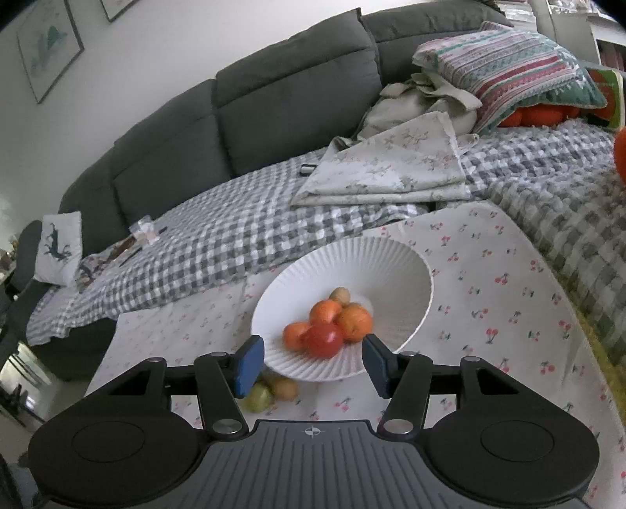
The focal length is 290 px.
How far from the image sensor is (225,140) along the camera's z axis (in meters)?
0.944

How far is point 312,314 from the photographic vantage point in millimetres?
323

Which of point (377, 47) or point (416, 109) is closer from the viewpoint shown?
point (416, 109)

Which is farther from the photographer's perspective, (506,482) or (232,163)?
(232,163)

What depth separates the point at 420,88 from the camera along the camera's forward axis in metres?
0.574

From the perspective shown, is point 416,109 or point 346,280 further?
point 416,109

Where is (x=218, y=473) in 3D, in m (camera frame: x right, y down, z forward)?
(-0.017, 0.037, 0.042)

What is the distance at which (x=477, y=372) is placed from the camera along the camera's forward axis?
0.075m

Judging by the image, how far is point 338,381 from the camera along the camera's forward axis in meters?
0.287

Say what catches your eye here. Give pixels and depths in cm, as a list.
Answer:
- white ribbed bowl (394, 266): 34.5 cm
- striped pillow (508, 66): 37.5 cm

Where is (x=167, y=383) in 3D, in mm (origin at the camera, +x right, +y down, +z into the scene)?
(-45, 35, 78)

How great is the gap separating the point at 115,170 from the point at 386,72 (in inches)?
46.64

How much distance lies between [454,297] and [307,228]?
271 millimetres

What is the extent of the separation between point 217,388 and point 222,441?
22 mm

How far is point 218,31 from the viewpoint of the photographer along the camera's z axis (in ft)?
2.884

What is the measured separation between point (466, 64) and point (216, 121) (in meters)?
0.844

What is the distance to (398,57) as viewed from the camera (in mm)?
715

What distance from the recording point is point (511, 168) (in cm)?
39.3
